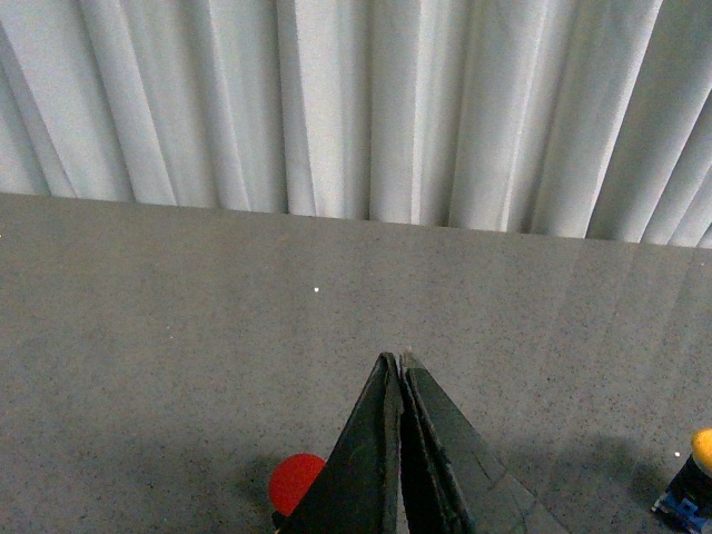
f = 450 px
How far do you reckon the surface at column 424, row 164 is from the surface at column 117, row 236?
491 millimeters
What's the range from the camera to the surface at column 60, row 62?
650 millimeters
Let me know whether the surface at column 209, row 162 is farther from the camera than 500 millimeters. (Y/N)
Y
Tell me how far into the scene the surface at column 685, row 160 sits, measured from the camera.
595 millimeters
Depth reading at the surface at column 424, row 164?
685 millimeters
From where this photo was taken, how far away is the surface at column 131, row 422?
385 millimeters
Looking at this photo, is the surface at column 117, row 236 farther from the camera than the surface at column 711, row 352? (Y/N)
Y
